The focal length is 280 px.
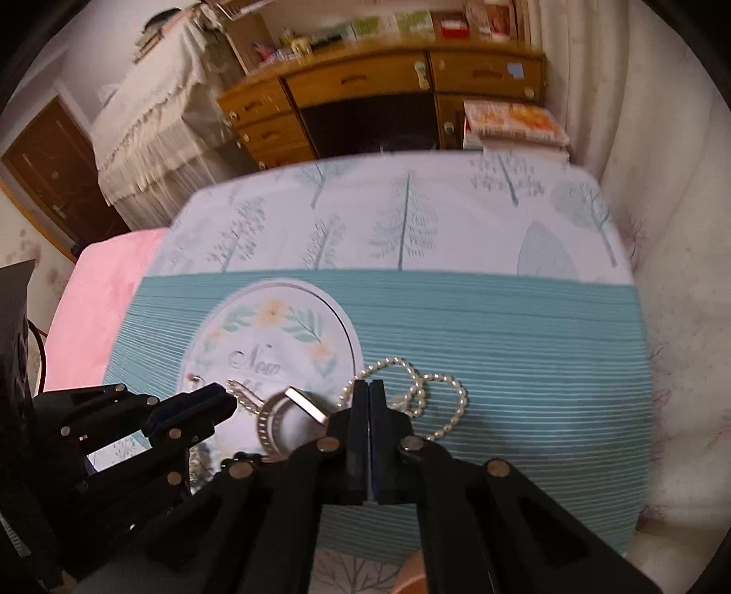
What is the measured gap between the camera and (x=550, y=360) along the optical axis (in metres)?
0.173

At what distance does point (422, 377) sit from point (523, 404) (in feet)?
0.254

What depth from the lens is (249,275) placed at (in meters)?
0.287

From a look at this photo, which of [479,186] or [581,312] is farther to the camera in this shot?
[479,186]

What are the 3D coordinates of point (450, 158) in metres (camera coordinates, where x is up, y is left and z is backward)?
(0.194, -0.104, -0.296)

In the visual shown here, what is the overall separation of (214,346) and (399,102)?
2.938ft

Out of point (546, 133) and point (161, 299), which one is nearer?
point (161, 299)

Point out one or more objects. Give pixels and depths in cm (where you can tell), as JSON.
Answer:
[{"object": "pearl necklace", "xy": [438, 397]}, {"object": "watch", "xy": [292, 411], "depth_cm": 20.7}]

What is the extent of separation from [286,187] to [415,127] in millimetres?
701

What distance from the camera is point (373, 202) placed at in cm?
28.8

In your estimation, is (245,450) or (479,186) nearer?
(245,450)

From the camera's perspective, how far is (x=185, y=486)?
8.5 centimetres

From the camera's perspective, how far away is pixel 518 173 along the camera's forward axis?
26.1 cm

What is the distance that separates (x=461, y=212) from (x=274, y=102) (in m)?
0.973

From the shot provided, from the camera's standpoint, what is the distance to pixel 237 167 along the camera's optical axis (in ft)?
3.624

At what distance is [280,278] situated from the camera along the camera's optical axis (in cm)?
27.1

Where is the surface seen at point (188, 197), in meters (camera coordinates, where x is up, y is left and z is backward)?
(0.641, 0.975, -1.201)

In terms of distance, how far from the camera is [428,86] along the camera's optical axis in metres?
0.628
